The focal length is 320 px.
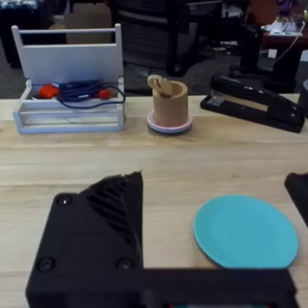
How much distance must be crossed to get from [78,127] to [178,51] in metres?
1.509

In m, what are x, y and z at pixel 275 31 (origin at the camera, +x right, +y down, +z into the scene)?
(0.511, -0.516, 1.371)

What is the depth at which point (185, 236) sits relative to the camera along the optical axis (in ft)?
1.216

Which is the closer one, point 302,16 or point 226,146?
point 226,146

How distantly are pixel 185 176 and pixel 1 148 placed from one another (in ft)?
0.991

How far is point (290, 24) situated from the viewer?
4.606 ft

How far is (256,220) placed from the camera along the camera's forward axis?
1.258 feet

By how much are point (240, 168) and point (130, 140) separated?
0.181 meters

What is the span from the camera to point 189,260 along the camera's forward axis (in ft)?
1.129

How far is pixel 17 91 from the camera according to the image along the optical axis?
2.734 metres

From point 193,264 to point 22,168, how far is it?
28.9 cm

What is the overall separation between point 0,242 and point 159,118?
12.03 inches

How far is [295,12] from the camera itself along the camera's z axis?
1.530 metres

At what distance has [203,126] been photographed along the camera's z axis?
0.569 meters

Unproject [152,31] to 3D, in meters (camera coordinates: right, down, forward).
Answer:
(-0.009, -0.713, 1.869)

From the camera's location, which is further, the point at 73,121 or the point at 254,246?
the point at 73,121

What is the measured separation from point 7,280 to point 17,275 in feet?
0.035

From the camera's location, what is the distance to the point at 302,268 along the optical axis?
0.338m

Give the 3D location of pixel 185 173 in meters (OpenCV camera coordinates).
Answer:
(0.045, 0.029, 0.462)

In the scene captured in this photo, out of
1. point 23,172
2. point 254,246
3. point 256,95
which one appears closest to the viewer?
point 254,246

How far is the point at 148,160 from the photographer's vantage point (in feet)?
1.598

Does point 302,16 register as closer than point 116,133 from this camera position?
No

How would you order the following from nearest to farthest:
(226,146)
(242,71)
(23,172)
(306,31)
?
(23,172) → (226,146) → (306,31) → (242,71)
